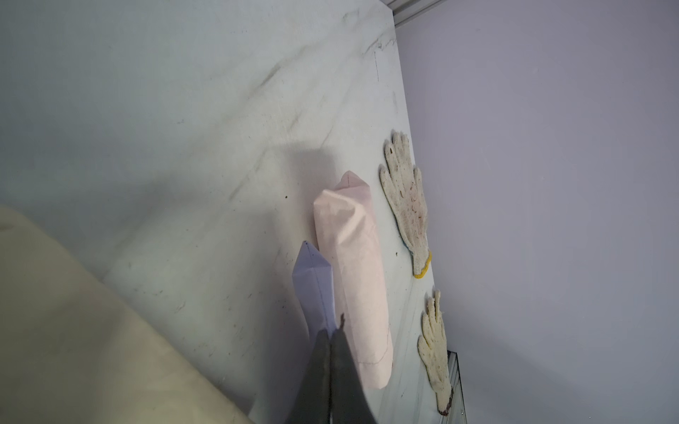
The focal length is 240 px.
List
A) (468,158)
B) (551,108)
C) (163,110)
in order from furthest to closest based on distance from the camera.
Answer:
(468,158) → (551,108) → (163,110)

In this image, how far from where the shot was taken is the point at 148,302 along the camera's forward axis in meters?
0.114

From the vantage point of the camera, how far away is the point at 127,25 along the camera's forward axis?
0.113 meters

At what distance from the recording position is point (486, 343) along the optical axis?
1.819 feet

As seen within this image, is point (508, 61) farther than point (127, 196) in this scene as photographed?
Yes

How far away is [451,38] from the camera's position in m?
0.412

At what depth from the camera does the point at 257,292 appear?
16.1cm

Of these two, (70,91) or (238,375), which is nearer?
(70,91)

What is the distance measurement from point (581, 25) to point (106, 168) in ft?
1.785

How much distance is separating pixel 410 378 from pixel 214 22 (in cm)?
45.4

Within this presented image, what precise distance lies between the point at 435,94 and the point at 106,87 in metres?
0.474

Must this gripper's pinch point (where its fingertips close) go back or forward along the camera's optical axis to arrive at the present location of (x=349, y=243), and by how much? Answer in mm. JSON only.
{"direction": "forward", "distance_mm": 85}

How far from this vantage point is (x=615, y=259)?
0.386m

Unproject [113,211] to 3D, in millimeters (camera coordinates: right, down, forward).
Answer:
(-98, 1, 105)

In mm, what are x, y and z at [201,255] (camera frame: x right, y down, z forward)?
(-75, 24, 134)

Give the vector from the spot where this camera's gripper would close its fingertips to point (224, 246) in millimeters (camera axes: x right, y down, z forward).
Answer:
(-67, -29, 50)

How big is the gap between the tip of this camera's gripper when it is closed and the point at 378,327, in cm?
12.1

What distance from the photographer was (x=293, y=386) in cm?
18.1

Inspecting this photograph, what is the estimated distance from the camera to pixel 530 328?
19.30 inches

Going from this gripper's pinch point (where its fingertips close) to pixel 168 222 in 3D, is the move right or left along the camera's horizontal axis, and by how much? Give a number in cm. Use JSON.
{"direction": "left", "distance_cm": 8.5}

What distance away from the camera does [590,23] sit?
0.325 metres

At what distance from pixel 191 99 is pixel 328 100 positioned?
0.444 feet

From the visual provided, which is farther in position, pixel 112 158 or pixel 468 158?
pixel 468 158

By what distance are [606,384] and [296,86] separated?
72.8 centimetres

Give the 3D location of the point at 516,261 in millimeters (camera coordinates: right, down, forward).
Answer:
(355, 96, 465)

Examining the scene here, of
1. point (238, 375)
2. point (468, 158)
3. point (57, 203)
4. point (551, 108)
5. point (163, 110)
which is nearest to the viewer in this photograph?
point (57, 203)

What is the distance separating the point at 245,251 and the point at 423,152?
431 mm
